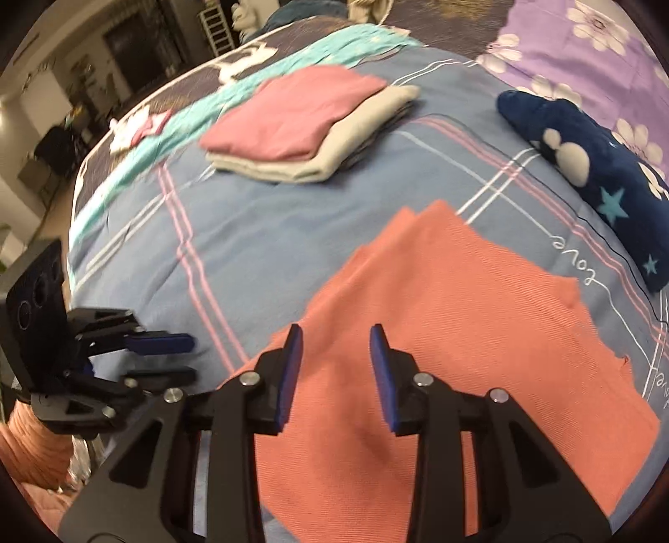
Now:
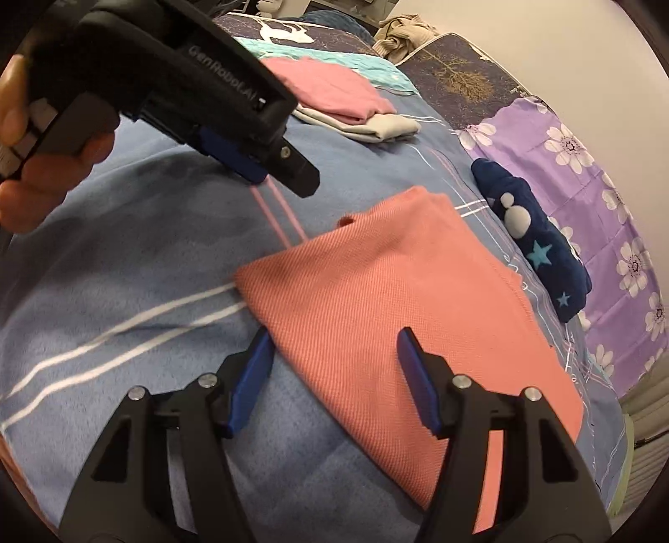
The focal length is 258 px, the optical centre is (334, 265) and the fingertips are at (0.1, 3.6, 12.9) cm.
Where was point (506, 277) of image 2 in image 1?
[545, 290]
